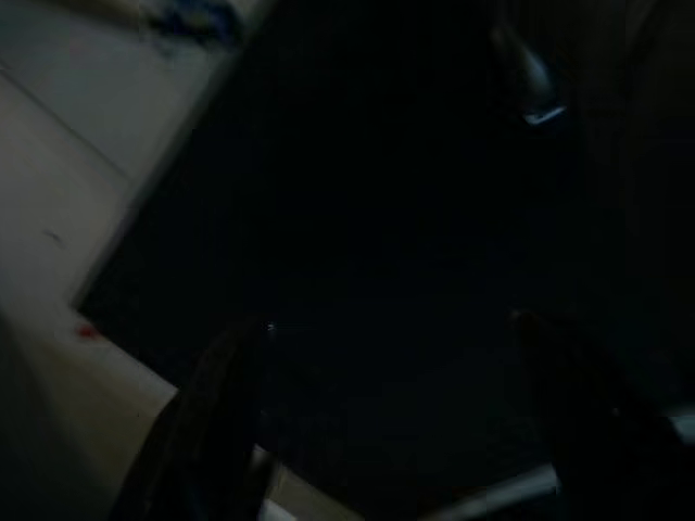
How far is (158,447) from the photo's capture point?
0.065 m

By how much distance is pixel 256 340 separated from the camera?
9.3 centimetres

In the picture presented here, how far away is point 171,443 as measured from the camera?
6.6 cm

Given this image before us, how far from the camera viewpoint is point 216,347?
0.293ft

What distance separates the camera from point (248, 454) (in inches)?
3.44

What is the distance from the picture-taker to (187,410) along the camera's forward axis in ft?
0.233
